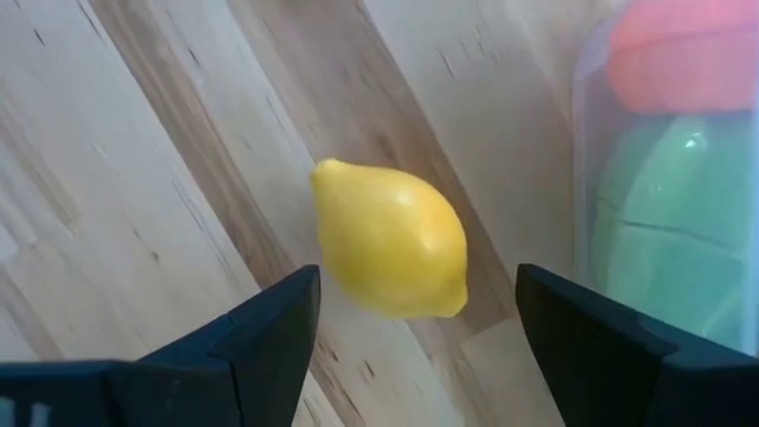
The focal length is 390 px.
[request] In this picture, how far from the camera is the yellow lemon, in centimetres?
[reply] 10.9 cm
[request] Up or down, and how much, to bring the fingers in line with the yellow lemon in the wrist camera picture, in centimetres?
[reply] 1.1 cm up
